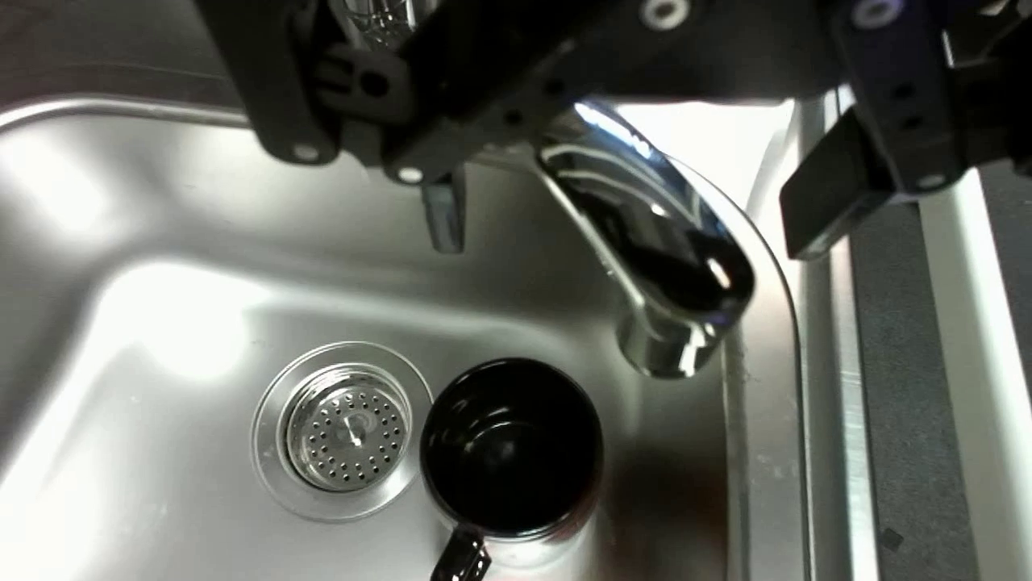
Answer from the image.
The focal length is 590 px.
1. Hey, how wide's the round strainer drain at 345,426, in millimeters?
Close to 72 mm.
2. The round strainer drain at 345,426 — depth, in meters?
Looks like 0.370 m.
